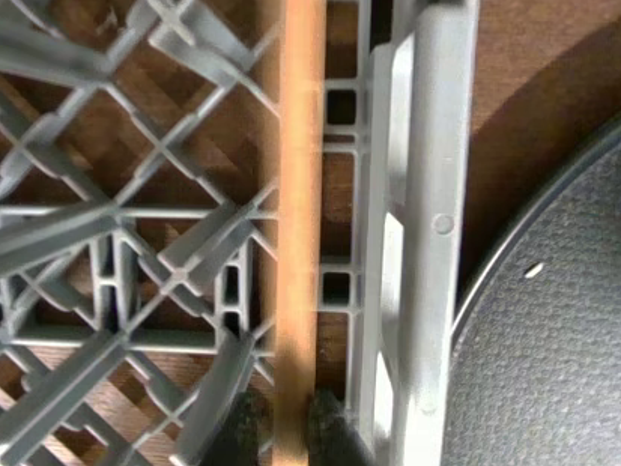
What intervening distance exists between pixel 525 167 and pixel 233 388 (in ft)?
0.444

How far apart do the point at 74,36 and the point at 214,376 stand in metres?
0.141

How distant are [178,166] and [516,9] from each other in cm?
13.5

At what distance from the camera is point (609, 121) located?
0.173m

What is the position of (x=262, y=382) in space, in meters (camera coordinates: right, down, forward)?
(-0.020, 0.062, 0.199)

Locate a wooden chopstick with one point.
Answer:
(298, 199)

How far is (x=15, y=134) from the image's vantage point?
0.174 m

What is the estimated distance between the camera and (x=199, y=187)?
0.620 ft

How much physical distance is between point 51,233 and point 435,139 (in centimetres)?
11.4

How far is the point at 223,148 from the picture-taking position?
0.188 m

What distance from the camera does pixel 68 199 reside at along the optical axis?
19.1 centimetres

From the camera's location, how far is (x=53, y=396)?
0.477 ft

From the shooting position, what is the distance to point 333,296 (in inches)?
7.44

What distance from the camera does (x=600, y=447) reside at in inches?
8.22

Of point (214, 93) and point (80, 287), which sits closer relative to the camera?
point (214, 93)

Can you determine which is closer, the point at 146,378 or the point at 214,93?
the point at 214,93

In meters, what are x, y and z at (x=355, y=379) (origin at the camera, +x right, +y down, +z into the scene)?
(0.017, 0.055, 0.182)

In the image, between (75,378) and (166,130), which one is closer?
(75,378)
